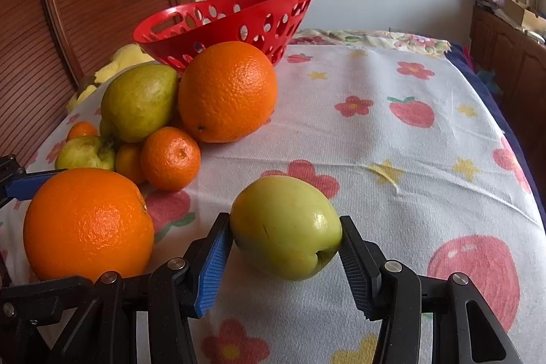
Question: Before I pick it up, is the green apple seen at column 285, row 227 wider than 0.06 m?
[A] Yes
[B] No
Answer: [B]

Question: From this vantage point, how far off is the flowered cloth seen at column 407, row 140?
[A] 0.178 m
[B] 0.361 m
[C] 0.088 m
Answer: [A]

